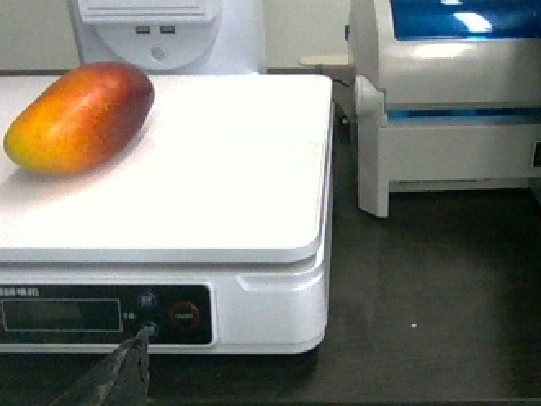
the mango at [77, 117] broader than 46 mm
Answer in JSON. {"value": true}
